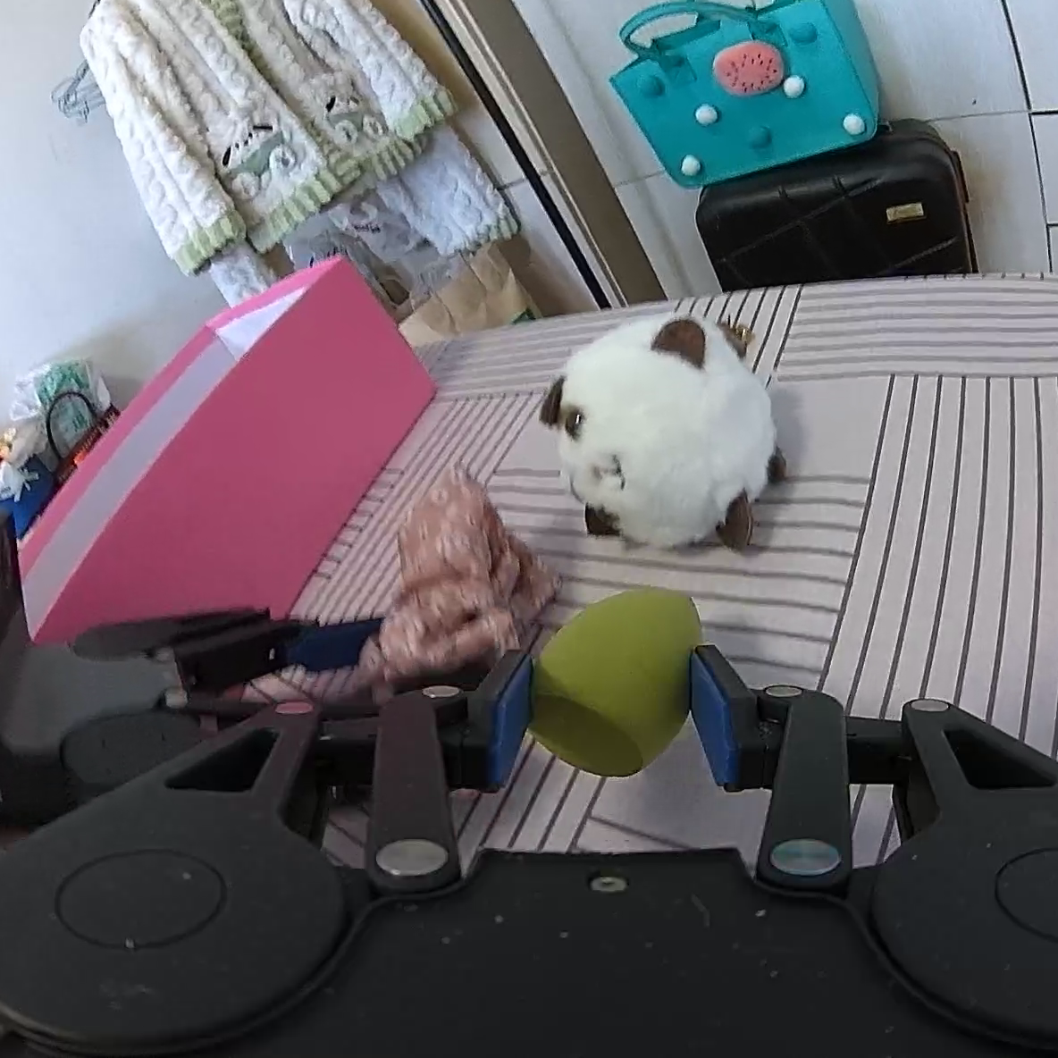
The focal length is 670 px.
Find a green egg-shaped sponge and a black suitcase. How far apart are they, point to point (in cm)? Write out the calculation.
Green egg-shaped sponge: at (612, 680), depth ≈ 13.6 cm
Black suitcase: at (885, 205), depth ≈ 69.8 cm
Gap across the image ≈ 53.3 cm
Depth gap = 69.8 − 13.6 = 56.2 cm
Total distance = √(gap across the image² + depth gap²) = √(53.3² + 56.2²) = 77.5 cm
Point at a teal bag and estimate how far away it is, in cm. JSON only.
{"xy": [741, 91], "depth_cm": 67.4}
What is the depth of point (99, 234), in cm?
112.8
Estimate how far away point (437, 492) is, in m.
0.225
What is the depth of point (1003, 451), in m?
0.206
